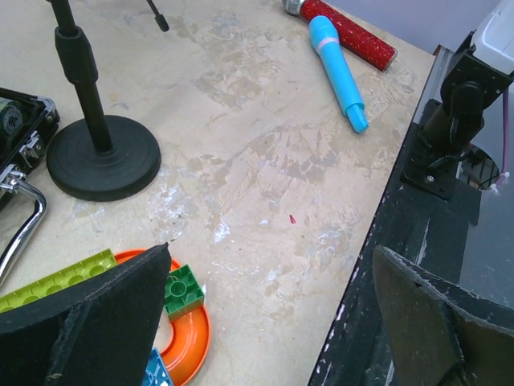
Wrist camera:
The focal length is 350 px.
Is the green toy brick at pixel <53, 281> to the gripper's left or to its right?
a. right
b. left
b

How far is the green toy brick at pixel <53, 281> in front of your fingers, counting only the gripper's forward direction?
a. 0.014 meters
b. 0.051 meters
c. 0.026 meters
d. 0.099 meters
b

